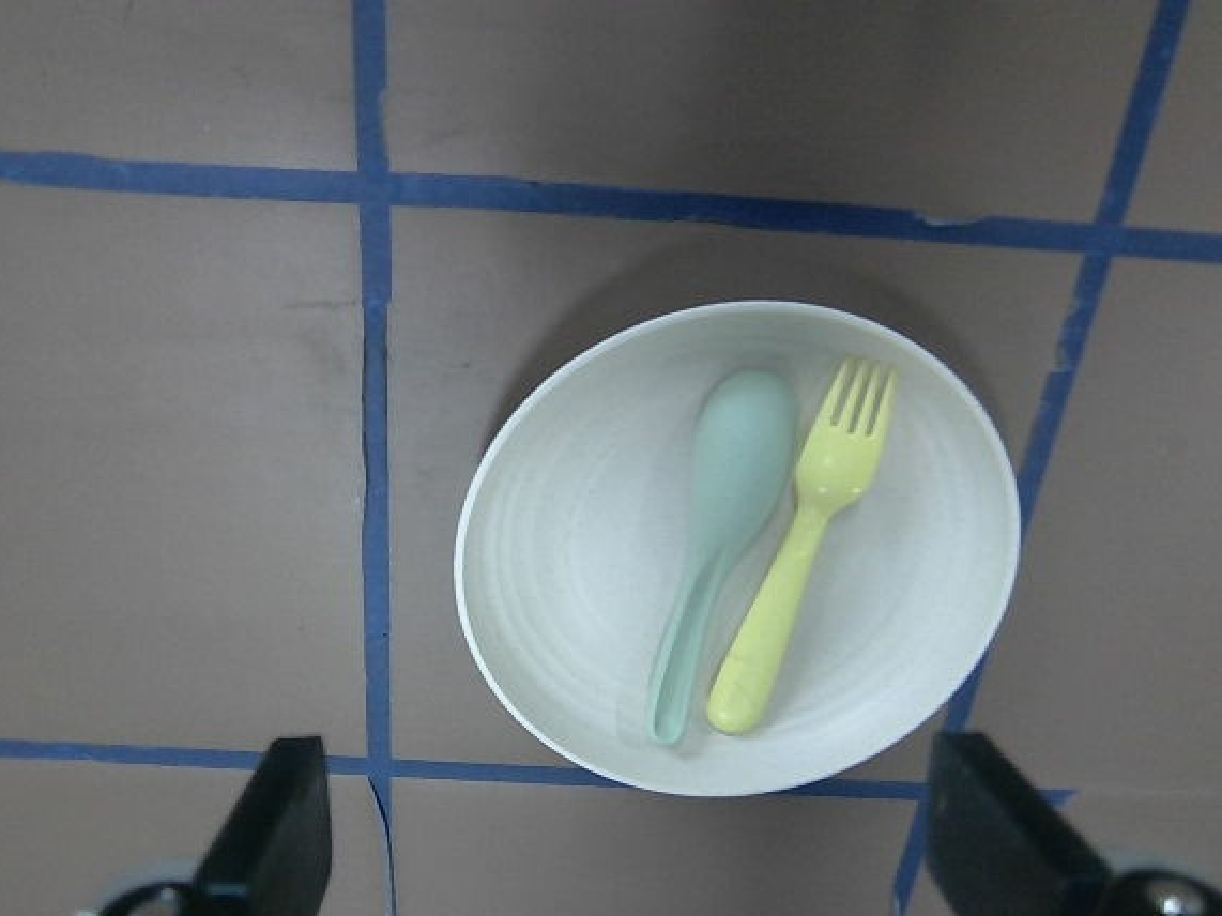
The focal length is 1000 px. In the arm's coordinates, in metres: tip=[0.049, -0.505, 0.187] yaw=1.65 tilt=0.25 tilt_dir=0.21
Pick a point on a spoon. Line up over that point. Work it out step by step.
Spoon: at (743, 433)
Where the gripper would land: (580, 382)
Offset right in the image ≈ 0.057 m
Offset up in the image ≈ -0.026 m
Image right, in the arm's axes = (cos(yaw), sin(yaw)) = (cos(1.65), sin(1.65)) = (-0.079, 0.997)
Image up, in the arm's axes = (-sin(yaw), cos(yaw)) = (-0.997, -0.079)
Move = offset right * image right + offset up * image up = 0.057 * (-0.079, 0.997) + (-0.026) * (-0.997, -0.079) = (0.021, 0.059) m
Target = tip + move = (0.049, -0.505) + (0.021, 0.059) = (0.070, -0.446) m
Distance to move = sqrt(0.021^2 + 0.059^2) = 0.063 m
Lined up already (within 0.02 m)? 0.063 >= 0.02, so no
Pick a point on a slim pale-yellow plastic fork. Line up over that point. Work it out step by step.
Slim pale-yellow plastic fork: at (844, 444)
Where the gripper would land: (580, 382)
Offset right in the image ≈ 0.090 m
Offset up in the image ≈ -0.027 m
Image right, in the arm's axes = (cos(yaw), sin(yaw)) = (cos(1.65), sin(1.65)) = (-0.079, 0.997)
Image up, in the arm's axes = (-sin(yaw), cos(yaw)) = (-0.997, -0.079)
Move = offset right * image right + offset up * image up = 0.090 * (-0.079, 0.997) + (-0.027) * (-0.997, -0.079) = (0.020, 0.092) m
Target = tip + move = (0.049, -0.505) + (0.020, 0.092) = (0.069, -0.413) m
Distance to move = sqrt(0.020^2 + 0.092^2) = 0.094 m
Lined up already (within 0.02 m)? 0.094 >= 0.02, so no
